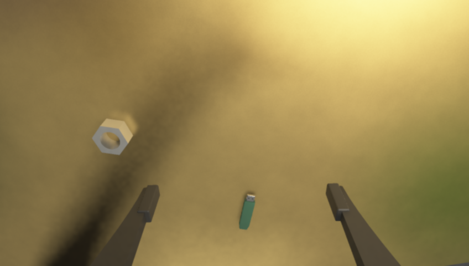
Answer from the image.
Relative to the fingertips, the closer of the surface at (147, 112) and the nut is the surface at (147, 112).
Between the plug and the surface at (465, 187), the closer to the fingers is the plug.
Measured at the fingertips, my distance to the surface at (431, 188) is 21.3 cm.
